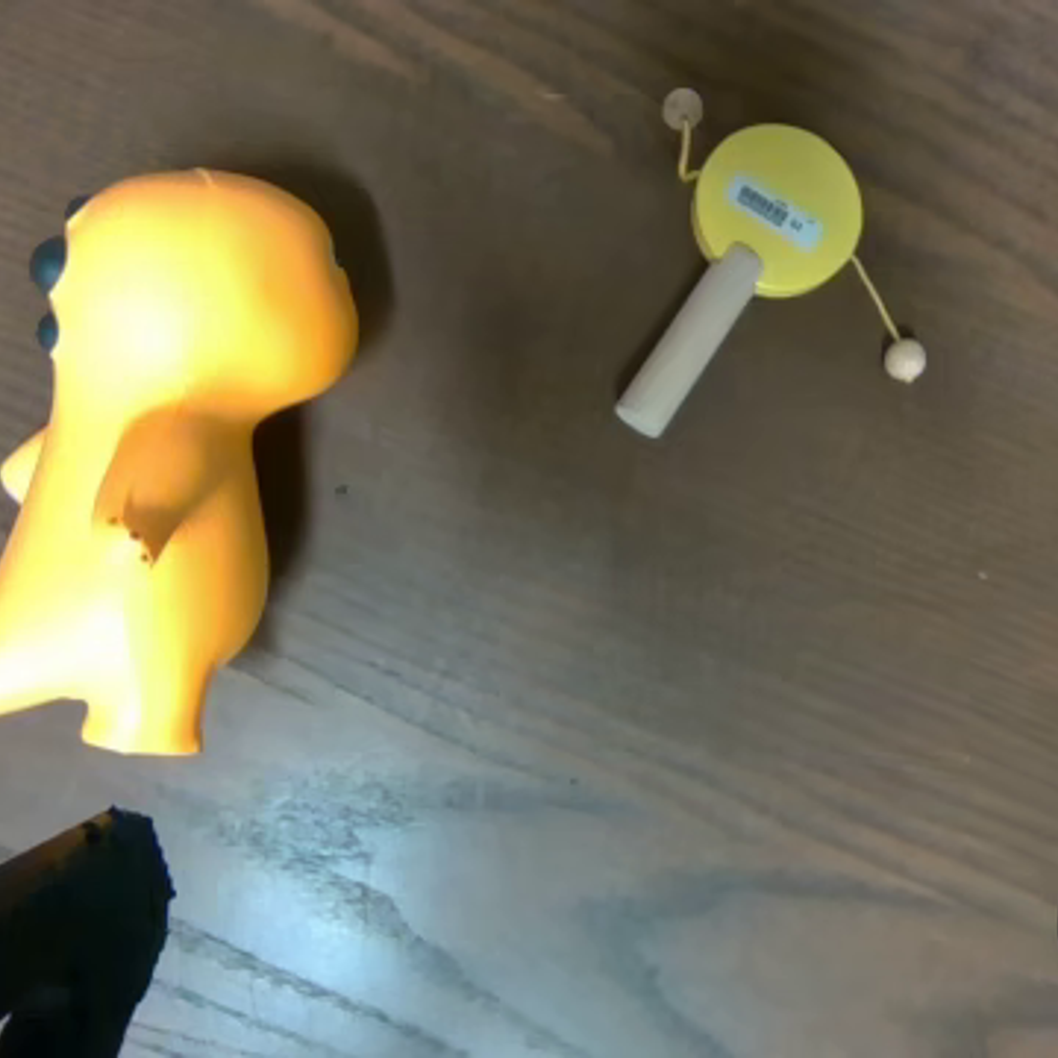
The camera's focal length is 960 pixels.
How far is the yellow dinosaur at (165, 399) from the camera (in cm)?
21.9
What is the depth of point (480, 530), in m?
0.28
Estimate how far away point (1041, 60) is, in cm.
29.5
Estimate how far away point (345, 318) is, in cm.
23.9
